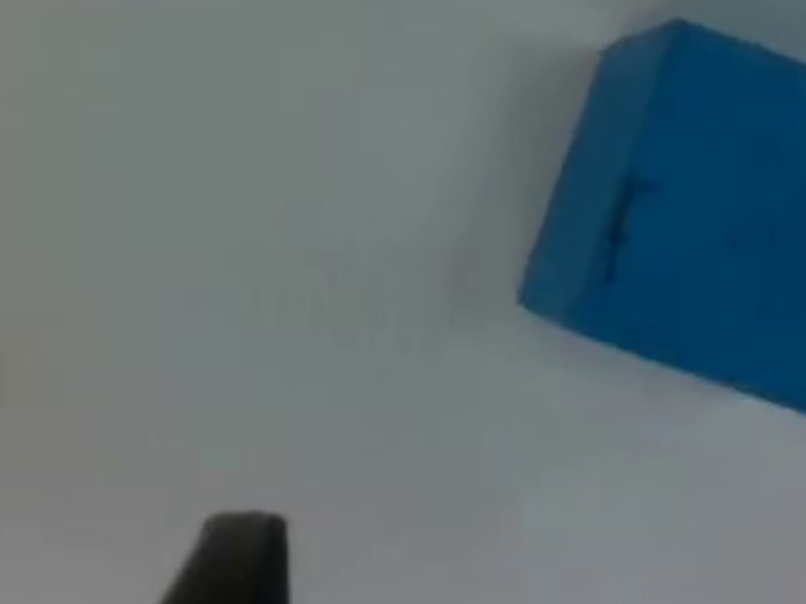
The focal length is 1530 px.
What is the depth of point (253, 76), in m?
0.277
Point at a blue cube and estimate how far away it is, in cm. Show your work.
Pixel: (752, 205)
Edge pixels: (691, 371), (801, 63)
Span in pixels = sqrt((801 - 691)^2 + (371 - 63)^2) = 327 px
True span: about 4.9 cm
Distance from the camera = focal length * true span / span in pixels = 1530 * 4.9 / 327 = 22.9 cm
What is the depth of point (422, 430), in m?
0.277
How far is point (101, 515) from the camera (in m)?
0.276
